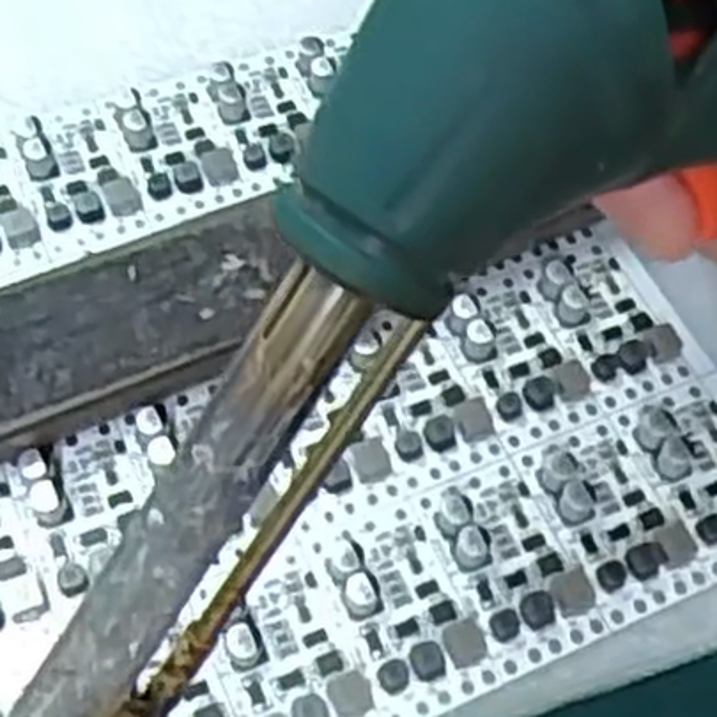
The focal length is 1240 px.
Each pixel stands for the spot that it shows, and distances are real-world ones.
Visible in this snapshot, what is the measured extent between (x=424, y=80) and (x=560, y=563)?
0.129 meters

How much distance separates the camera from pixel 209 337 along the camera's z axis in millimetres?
244

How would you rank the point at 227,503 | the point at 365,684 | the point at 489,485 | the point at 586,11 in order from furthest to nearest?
the point at 489,485 > the point at 365,684 > the point at 227,503 > the point at 586,11

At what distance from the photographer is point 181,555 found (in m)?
0.170

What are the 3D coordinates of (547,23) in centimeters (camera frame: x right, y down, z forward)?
(2.1, -3.8, 13.9)

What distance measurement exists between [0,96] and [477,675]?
0.171 m

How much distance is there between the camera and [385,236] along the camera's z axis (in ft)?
0.490

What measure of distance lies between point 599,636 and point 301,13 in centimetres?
17.2

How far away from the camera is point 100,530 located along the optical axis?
242 millimetres

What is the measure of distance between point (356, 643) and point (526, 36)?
0.434ft

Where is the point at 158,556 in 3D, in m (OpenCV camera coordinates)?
(-0.027, 0.027, 0.170)

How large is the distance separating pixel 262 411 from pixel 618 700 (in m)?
0.123

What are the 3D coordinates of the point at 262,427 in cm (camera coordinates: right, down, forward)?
(-1.3, 0.9, 16.5)

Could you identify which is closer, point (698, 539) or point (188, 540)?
point (188, 540)

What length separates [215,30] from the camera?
0.307 metres

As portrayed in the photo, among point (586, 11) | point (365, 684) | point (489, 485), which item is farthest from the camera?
point (489, 485)

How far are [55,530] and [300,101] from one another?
4.74 inches

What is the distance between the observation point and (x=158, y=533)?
0.556ft

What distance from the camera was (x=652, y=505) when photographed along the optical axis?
25.4 cm

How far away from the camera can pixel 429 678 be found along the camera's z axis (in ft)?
0.759

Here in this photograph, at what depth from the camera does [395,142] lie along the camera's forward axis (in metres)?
0.146

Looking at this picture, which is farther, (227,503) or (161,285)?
(161,285)
